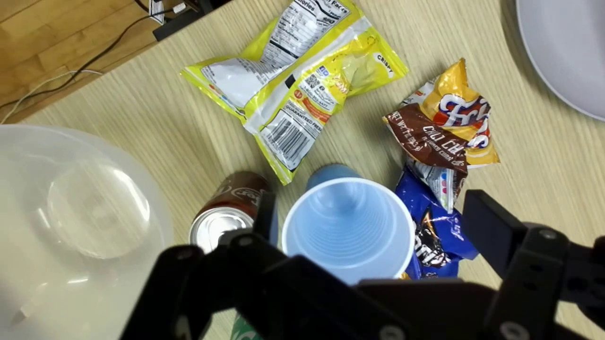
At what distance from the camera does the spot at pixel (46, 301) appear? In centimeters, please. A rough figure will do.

33

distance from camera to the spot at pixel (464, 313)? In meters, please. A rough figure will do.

0.08

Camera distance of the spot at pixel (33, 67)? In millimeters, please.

1101

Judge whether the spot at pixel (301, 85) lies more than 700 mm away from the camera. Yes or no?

No.

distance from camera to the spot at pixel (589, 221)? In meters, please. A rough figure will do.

0.37

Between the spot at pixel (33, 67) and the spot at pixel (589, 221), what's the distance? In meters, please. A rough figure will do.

1.43

